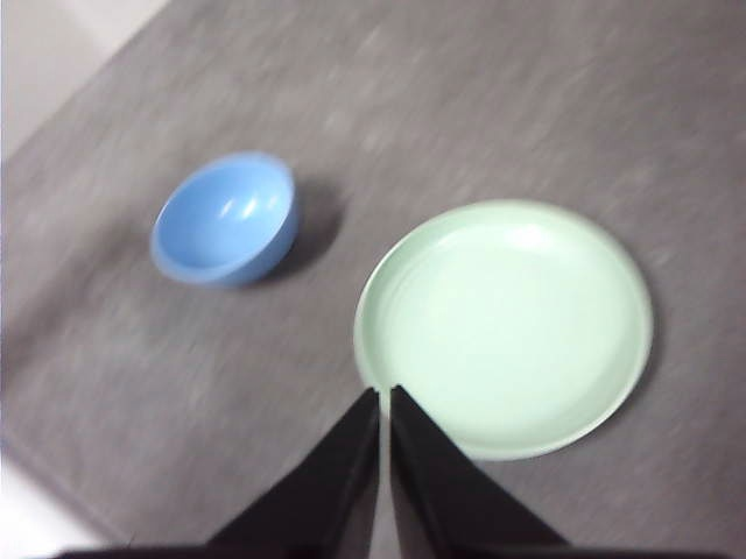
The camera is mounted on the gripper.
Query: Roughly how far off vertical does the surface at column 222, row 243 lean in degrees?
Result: 67
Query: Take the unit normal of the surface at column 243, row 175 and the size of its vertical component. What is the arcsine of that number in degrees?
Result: 26
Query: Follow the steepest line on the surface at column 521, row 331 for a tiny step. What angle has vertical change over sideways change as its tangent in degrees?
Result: 1
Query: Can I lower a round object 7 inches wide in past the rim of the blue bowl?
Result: No.
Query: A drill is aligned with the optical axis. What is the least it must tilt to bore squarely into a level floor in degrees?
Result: 36
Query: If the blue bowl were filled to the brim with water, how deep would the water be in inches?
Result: 2
